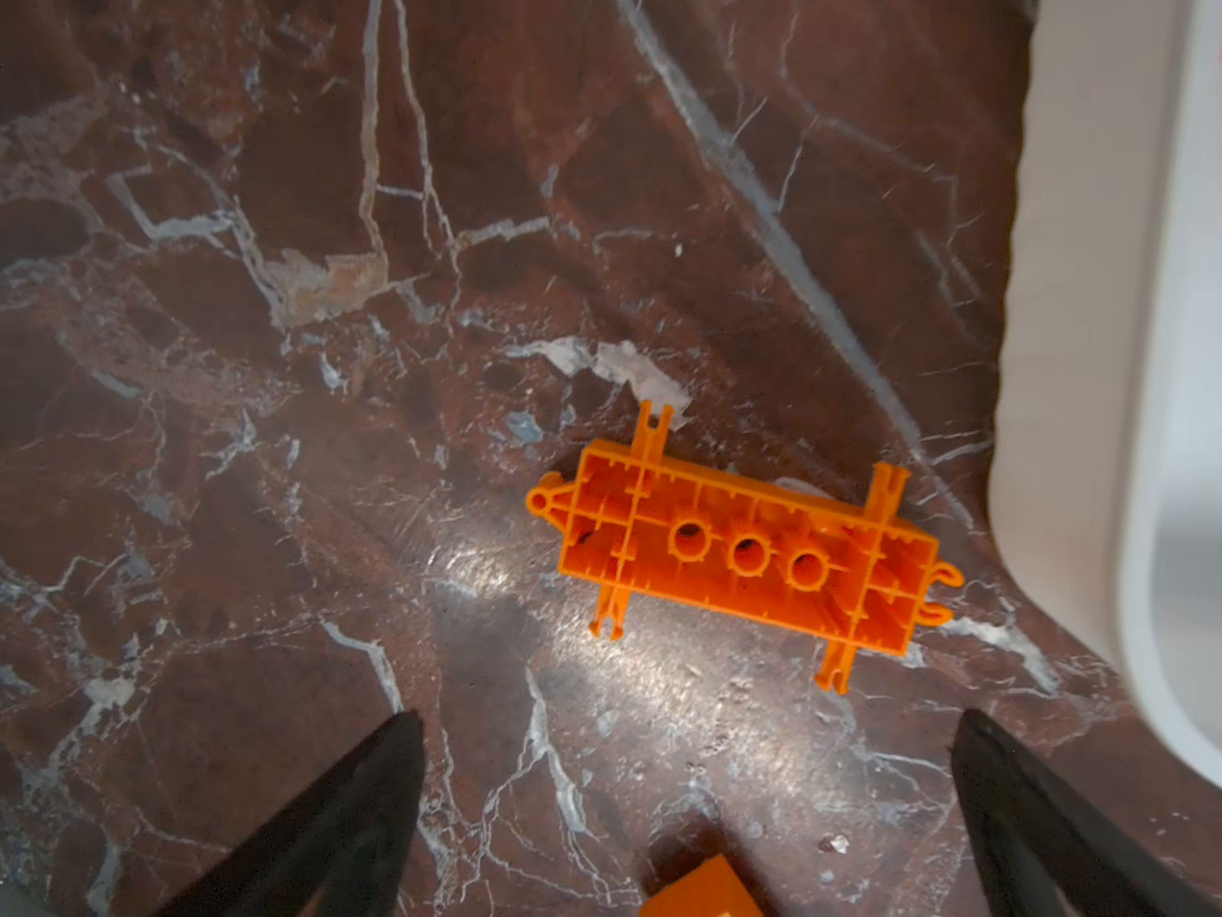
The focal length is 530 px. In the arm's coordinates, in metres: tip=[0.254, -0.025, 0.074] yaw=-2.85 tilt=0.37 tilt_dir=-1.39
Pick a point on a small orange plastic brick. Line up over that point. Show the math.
Small orange plastic brick: pixel (681, 532)
Going straight down, the gripper lands at: (670, 595)
Offset right in the image: about 0.002 m
Offset up in the image: about 0.023 m
Image right, in the arm's axes = (cos(yaw), sin(yaw)) = (cos(-2.85), sin(-2.85)) = (-0.958, -0.287)
Image up, in the arm's axes = (-sin(yaw), cos(yaw)) = (0.287, -0.958)
Move = offset right * image right + offset up * image up = 0.002 * (-0.958, -0.287) + 0.023 * (0.287, -0.958) = (0.005, -0.023) m
New position = tip + move = (0.254, -0.025) + (0.005, -0.023) = (0.259, -0.048) m
Length of the move = sqrt(0.005^2 + (-0.023)^2) = 0.024 m
Lined up before the move (within 0.02 m)? 0.024 >= 0.02, so no
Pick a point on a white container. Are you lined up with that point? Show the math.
White container: pixel (1216, 495)
Going straight down, the gripper lands at: (670, 595)
Offset right in the image: about 0.167 m
Offset up in the image: about 0.029 m
Image right, in the arm's axes = (cos(yaw), sin(yaw)) = (cos(-2.85), sin(-2.85)) = (-0.958, -0.287)
Image up, in the arm's axes = (-sin(yaw), cos(yaw)) = (0.287, -0.958)
Move = offset right * image right + offset up * image up = 0.167 * (-0.958, -0.287) + 0.029 * (0.287, -0.958) = (-0.152, -0.076) m
New position = tip + move = (0.254, -0.025) + (-0.152, -0.076) = (0.102, -0.101) m
Length of the move = sqrt((-0.152)^2 + (-0.076)^2) = 0.170 m
Lined up (within 0.02 m)? 0.170 >= 0.02, so no
